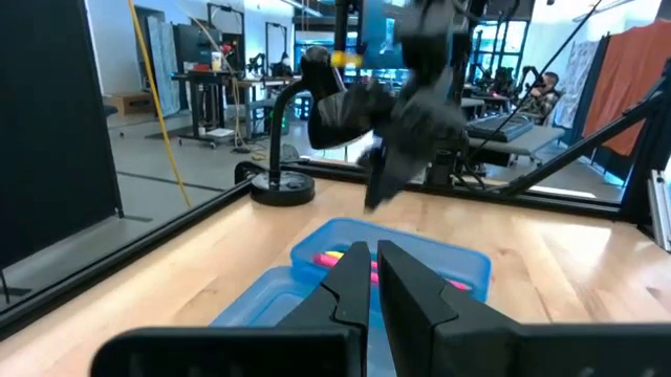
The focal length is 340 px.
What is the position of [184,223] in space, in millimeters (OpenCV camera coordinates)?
(-242, 50, 531)

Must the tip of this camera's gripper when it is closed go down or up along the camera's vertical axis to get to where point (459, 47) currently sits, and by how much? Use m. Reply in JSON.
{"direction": "up", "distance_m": 0.193}

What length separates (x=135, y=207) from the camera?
2.690m

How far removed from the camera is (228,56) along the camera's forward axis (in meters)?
4.665

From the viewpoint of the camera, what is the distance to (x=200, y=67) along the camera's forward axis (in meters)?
4.428

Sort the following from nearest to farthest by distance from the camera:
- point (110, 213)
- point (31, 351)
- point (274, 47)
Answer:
point (31, 351), point (110, 213), point (274, 47)

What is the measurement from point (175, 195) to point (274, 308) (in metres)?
2.986

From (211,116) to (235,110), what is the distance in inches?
14.07

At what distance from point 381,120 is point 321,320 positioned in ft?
1.156

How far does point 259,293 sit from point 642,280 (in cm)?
52.1

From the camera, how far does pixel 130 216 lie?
100.09 inches

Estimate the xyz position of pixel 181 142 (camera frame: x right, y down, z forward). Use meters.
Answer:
(-2.232, -0.702, 4.827)

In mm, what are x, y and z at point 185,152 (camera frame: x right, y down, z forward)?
(-1975, -512, 4362)

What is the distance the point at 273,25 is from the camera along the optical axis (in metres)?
5.040

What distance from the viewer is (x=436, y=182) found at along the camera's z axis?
2.540 ft

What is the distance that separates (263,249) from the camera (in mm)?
494

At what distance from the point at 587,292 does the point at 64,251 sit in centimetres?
255.9

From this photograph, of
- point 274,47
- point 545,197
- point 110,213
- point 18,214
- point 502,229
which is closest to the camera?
point 502,229

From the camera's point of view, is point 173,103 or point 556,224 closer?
point 556,224

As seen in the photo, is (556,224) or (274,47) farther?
(274,47)

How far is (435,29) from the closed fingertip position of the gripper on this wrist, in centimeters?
30.5

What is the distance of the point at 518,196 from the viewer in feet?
2.436

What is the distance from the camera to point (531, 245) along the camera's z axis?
1.819ft

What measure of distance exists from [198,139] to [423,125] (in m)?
4.943

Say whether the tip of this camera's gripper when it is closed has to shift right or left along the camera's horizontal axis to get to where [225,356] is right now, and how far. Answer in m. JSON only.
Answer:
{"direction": "left", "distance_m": 0.022}

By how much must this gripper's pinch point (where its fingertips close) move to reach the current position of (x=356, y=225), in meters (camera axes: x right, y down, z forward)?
(0.018, 0.031, 0.399)

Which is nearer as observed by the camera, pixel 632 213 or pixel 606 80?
pixel 632 213
